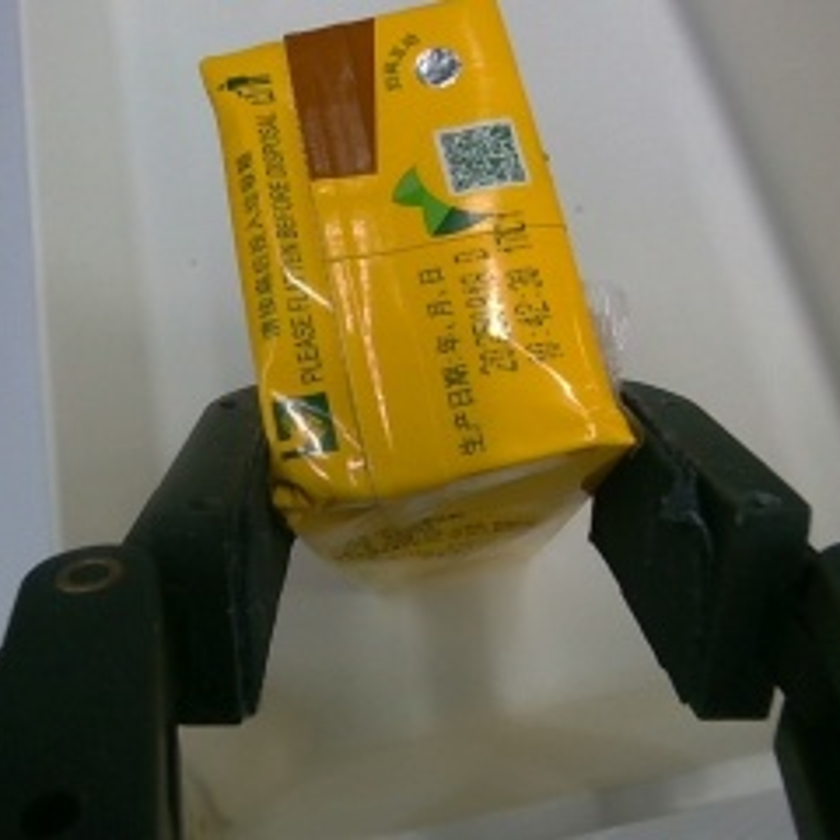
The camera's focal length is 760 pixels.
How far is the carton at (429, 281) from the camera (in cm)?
7.6
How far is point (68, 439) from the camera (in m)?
0.174
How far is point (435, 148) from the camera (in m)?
0.079
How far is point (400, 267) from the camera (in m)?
0.076
